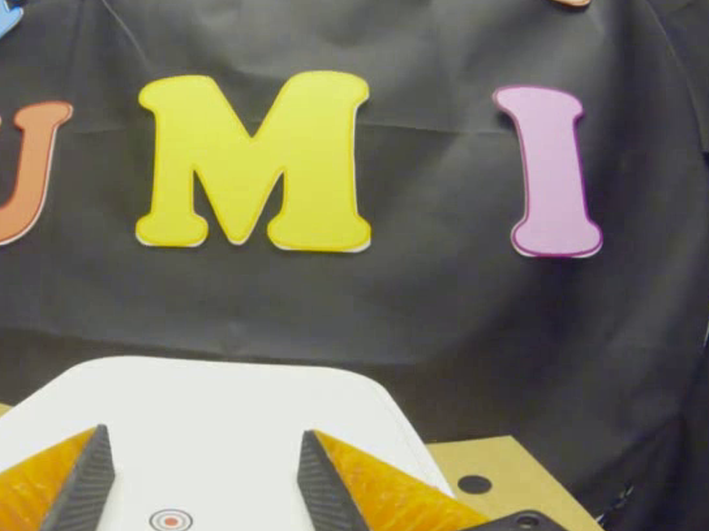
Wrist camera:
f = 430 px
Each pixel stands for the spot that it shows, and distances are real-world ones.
Operator: If I drew a straight line from the point at column 475, row 103 to the point at column 150, row 122, how long would it be? Tell me briefly.
Robot: Looks like 20.4 inches.
Operator: How far away does the point at column 445, row 95 sit from the point where this was shot? Answer in a sentence.
Robot: I'd estimate 23.7 inches.
Operator: How far back from the lens is the point at column 475, row 103? Answer in a sentence.
Robot: It's about 23.7 inches away.
Operator: Find the distance between the point at column 150, row 122 and the camera. Tell me briefly.
Robot: Close to 22.2 inches.
Operator: Tell me the distance between the camera and the point at column 8, row 204. Answer in a sentence.
Robot: The depth is 20.9 inches.
